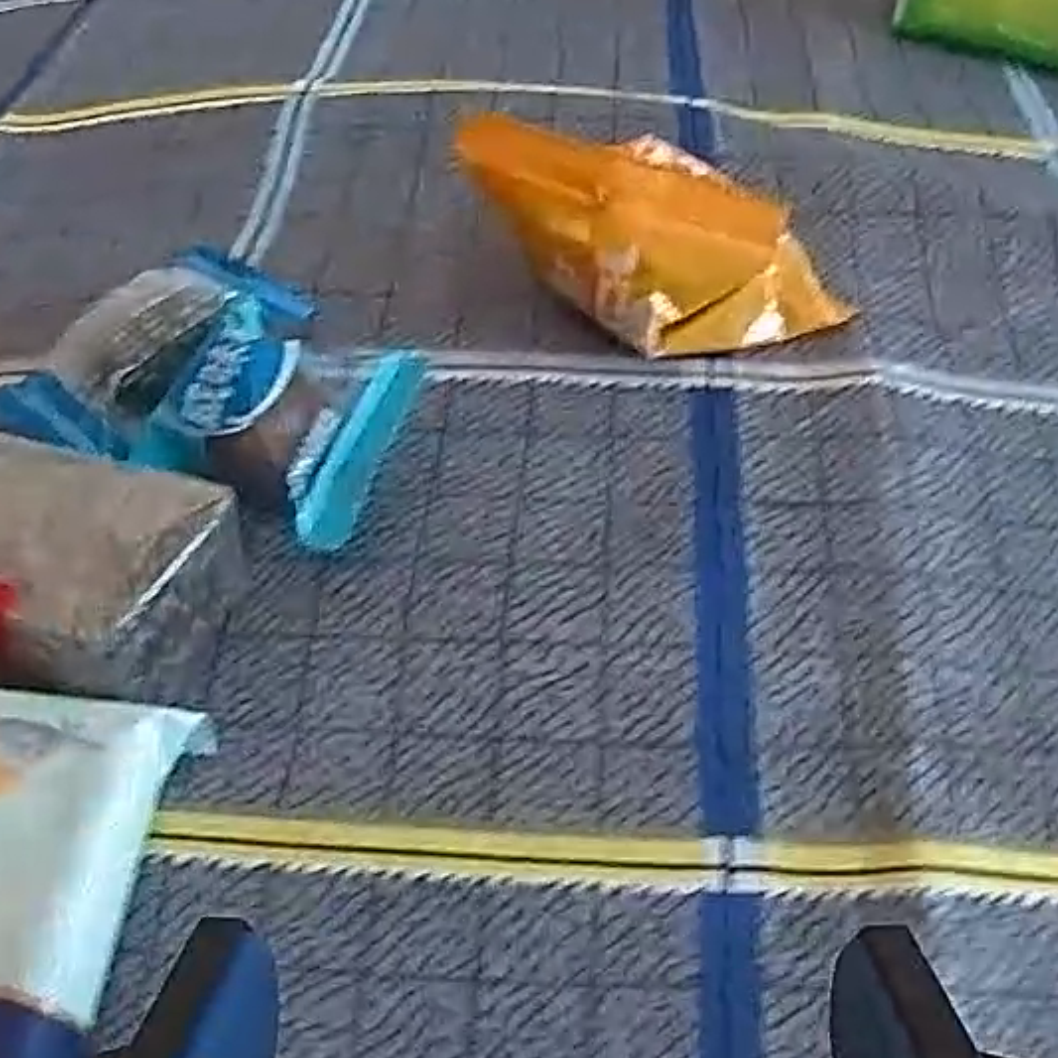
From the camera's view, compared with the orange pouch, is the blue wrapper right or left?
Left
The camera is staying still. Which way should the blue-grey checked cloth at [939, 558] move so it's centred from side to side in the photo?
Left
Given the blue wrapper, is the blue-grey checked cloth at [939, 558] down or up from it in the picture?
Down
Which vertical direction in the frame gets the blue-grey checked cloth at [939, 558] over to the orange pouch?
Up
